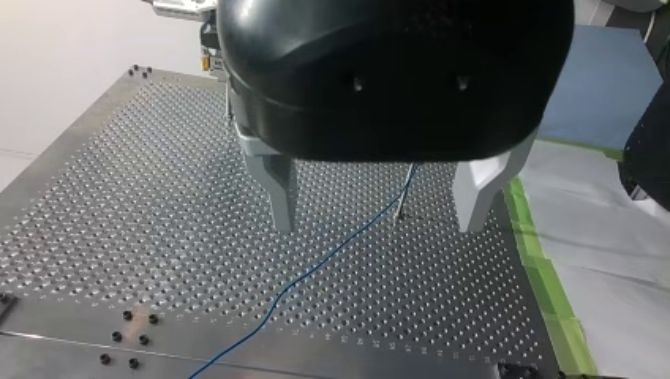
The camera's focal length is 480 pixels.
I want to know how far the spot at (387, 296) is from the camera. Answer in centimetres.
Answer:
65.4 cm or so.
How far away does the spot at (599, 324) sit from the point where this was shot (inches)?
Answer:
It's roughly 26.5 in from the lens.
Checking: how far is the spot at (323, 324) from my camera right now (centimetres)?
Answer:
That's 59.8 cm.
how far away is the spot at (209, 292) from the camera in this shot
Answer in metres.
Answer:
Looks like 0.611 m.
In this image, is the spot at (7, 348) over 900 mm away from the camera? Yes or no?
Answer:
no
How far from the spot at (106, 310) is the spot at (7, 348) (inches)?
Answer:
They're about 4.0 in apart.
